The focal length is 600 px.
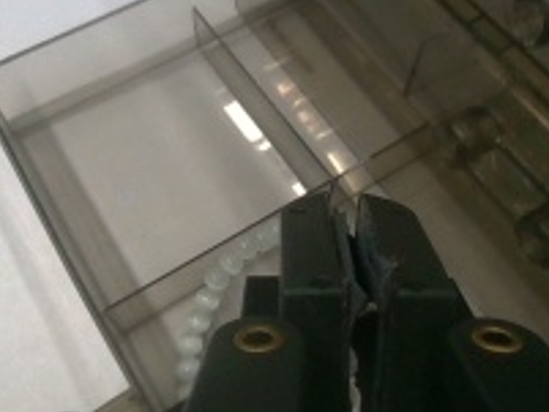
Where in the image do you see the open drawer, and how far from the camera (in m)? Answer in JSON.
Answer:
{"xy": [64, 145], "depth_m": 0.179}

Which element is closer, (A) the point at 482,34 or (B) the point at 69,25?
(A) the point at 482,34

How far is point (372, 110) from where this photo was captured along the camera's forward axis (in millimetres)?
180

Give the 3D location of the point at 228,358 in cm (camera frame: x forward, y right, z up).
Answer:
(6.7, -0.5, -1.7)

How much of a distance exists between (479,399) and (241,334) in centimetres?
2.8

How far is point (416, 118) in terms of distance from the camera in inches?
5.91

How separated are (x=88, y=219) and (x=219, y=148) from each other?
43mm

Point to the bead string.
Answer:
(211, 287)

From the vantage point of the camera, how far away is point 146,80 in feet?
0.631

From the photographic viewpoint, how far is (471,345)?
6.8cm

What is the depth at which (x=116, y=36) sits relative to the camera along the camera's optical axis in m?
0.200

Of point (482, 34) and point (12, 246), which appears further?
point (12, 246)

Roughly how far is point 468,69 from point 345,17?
4.4 cm

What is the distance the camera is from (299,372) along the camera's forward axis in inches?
2.55

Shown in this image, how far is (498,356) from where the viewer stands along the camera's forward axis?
0.066m

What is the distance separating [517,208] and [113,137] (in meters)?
0.119

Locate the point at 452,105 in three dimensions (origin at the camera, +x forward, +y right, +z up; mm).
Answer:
(128, 38, 22)

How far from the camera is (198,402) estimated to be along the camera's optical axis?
60 millimetres
